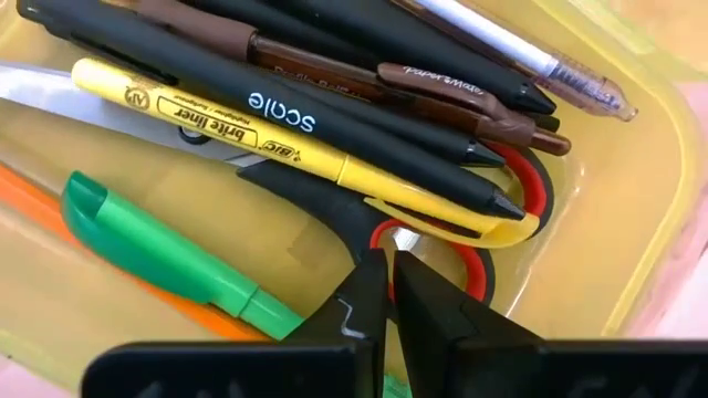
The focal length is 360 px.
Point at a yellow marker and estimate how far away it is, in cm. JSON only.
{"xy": [277, 144], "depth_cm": 10.2}
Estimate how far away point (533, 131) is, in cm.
11.0
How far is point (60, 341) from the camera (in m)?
0.10
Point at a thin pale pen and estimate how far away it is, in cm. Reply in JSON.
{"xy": [531, 55], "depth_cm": 10.8}
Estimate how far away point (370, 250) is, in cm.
10.6
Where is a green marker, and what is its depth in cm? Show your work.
Position in the image: (166, 249)
Opposite edges: (161, 289), (190, 242)
Size in the image = √((190 - 161)² + (289 - 242)²) = 55 px
Physical size ≈ 1.6 cm
Depth = focal length × physical size / size in the image = 360 × 1.6 / 55 = 10.5 cm
